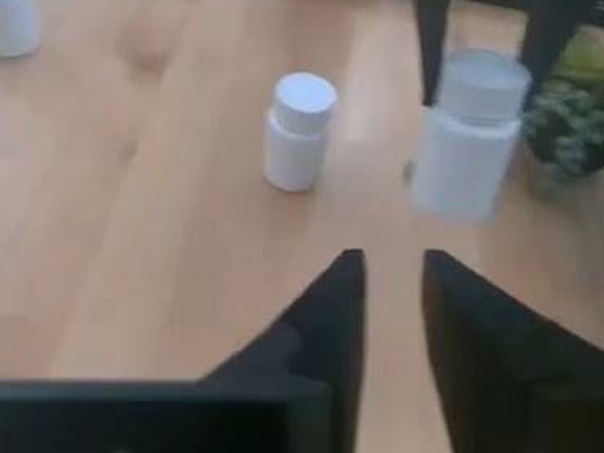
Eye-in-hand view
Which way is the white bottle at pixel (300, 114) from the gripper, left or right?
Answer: left
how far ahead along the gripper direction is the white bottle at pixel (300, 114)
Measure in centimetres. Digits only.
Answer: 20.8
